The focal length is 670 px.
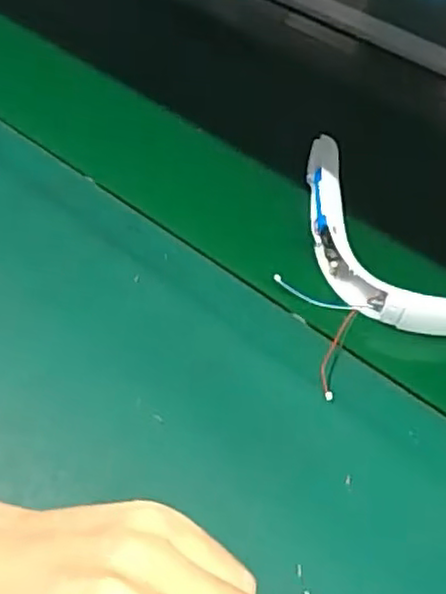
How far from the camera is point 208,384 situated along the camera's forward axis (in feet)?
1.769

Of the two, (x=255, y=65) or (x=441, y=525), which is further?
(x=255, y=65)

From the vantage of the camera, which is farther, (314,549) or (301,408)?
(301,408)

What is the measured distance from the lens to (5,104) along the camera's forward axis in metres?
0.882

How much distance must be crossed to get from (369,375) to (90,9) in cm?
154.3

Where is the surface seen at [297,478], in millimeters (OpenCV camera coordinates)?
(53, 130, 497)

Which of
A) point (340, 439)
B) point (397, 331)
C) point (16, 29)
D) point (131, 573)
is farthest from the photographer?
point (16, 29)

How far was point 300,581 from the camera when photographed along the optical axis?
1.485ft

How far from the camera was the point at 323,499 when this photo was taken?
48.9 centimetres

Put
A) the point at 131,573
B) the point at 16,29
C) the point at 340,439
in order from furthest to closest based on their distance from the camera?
the point at 16,29, the point at 340,439, the point at 131,573

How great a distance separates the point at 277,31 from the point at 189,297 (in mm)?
1167

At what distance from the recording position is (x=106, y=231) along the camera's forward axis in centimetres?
61.2

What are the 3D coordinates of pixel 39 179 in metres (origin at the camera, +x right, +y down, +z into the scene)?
(-0.180, -0.115, 0.638)

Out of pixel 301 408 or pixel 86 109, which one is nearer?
pixel 301 408

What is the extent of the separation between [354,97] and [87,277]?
1.166 metres

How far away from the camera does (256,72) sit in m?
1.688

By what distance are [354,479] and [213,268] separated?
21.1cm

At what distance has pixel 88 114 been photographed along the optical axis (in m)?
0.850

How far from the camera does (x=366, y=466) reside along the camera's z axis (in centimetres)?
50.0

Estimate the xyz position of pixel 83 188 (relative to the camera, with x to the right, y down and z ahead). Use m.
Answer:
(-0.135, -0.106, 0.635)

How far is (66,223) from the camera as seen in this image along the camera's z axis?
61.8 centimetres

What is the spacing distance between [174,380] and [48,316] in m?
0.129

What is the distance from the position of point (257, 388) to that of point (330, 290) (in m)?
0.125
